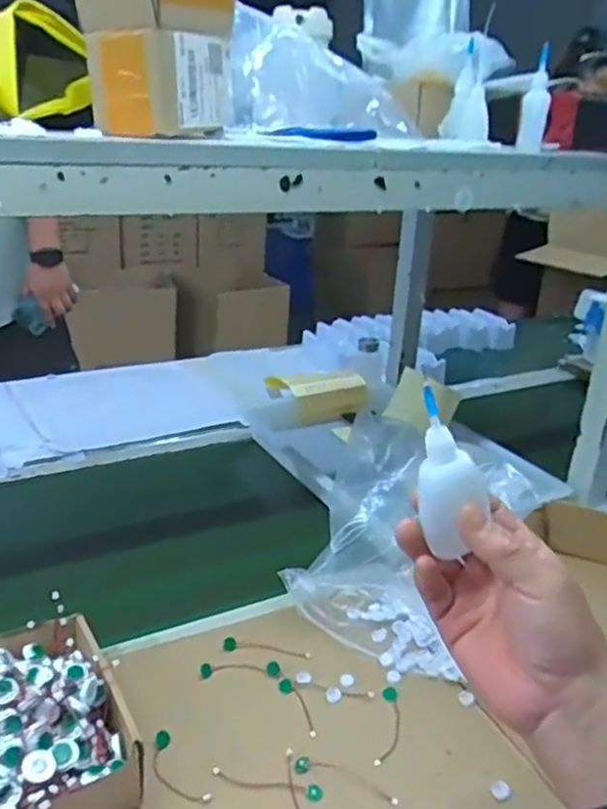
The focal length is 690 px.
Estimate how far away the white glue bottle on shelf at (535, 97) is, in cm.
78.0
